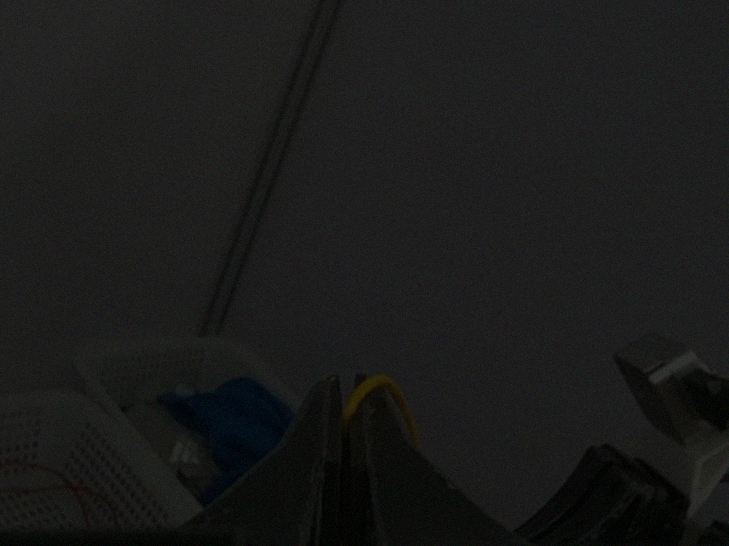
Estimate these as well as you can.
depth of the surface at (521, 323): 87.9 cm.
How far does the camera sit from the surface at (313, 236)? 103.2 cm.
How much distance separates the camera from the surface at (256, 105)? 98.4 cm.
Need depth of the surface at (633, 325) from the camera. 81.0 cm.
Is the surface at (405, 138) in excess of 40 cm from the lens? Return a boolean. True
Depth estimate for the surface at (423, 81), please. 92.6 cm.
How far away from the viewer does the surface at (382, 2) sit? 94.8 cm.
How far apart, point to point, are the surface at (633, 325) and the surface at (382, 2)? 48.5 cm.
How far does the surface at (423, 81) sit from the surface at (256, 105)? 21.6 cm.
